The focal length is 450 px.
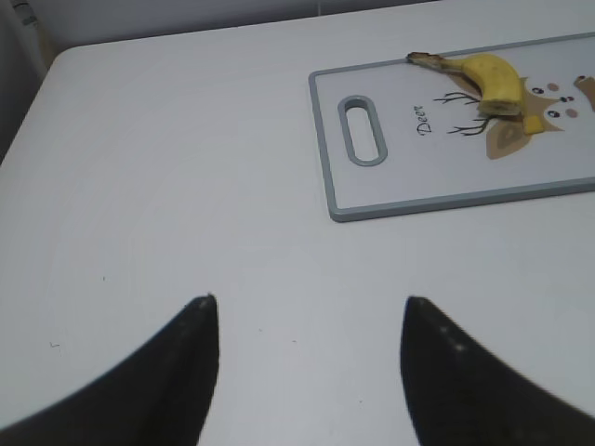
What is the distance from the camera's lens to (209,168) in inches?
19.25

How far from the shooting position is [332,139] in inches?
19.37

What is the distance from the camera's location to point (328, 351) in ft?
1.137

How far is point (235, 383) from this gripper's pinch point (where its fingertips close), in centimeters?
24.6

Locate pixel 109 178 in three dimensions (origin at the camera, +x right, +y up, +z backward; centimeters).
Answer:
(-20.6, 3.2, -49.7)

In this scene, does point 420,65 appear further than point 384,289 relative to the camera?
Yes

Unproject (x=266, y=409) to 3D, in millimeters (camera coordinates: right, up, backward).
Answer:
(-24, -142, -326)

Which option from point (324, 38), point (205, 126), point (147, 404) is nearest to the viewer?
point (147, 404)

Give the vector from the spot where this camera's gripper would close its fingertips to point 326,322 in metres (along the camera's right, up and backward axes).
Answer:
(0.019, -0.058, -0.242)

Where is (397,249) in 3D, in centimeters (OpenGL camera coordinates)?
(8.5, -3.6, -39.7)

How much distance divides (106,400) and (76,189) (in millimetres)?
473

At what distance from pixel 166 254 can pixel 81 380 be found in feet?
0.400

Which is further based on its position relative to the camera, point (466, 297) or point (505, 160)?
point (505, 160)

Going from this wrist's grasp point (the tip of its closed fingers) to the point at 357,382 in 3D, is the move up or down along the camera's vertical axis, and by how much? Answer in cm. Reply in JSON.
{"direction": "down", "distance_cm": 9.3}

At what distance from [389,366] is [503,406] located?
0.278 meters

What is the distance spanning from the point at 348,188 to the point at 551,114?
229 millimetres

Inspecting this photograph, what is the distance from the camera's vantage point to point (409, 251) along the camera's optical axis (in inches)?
15.53

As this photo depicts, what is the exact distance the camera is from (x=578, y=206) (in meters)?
0.403

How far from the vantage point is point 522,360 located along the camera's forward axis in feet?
1.072

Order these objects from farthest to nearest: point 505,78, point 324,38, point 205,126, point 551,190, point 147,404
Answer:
point 324,38
point 205,126
point 505,78
point 551,190
point 147,404

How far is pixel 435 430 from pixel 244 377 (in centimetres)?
26.8

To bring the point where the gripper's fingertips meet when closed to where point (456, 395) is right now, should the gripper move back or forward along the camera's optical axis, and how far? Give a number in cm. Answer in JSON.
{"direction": "back", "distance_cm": 3.6}

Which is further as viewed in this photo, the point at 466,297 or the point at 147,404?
the point at 466,297

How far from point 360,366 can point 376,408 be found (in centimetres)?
3.0

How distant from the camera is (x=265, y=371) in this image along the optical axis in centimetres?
34.3

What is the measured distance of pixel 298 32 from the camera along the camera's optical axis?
2.099ft

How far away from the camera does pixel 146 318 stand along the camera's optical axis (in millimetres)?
383
